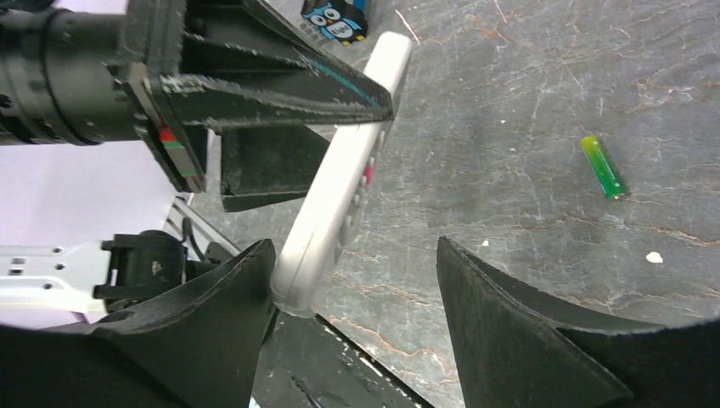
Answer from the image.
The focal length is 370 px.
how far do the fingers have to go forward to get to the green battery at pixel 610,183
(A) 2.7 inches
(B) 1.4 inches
A
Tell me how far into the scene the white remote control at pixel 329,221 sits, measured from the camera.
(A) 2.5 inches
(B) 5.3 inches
B
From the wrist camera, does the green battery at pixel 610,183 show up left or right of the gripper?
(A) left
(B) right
B
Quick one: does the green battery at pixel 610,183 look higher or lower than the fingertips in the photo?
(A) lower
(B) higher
B
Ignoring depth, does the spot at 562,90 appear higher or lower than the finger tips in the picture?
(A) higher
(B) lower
A
